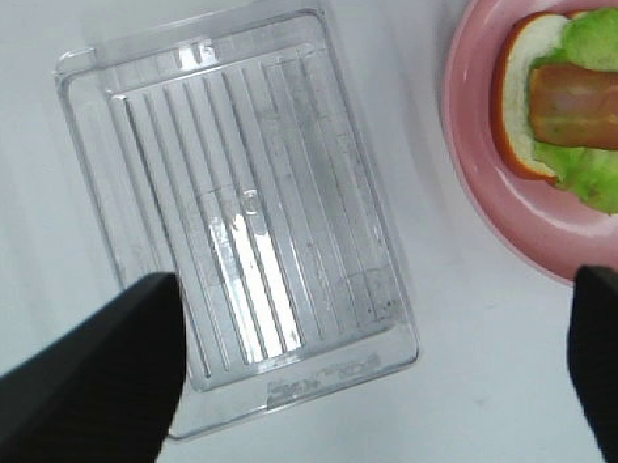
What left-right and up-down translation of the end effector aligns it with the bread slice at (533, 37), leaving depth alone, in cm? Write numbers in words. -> Nine centimetres to the right, then zero centimetres up.
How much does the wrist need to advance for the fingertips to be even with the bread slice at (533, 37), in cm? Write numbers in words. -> Twenty-five centimetres.
